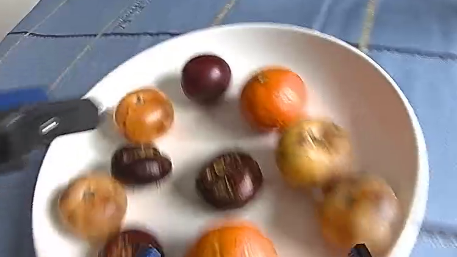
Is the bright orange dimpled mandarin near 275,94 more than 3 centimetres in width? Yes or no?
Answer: yes
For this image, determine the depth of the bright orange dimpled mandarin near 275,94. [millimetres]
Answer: roughly 236 millimetres
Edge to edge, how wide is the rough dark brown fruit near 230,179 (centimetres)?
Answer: roughly 3.7 centimetres
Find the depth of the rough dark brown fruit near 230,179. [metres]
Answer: roughly 0.216 metres
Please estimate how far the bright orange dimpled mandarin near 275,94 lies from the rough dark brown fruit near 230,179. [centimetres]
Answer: roughly 6.2 centimetres
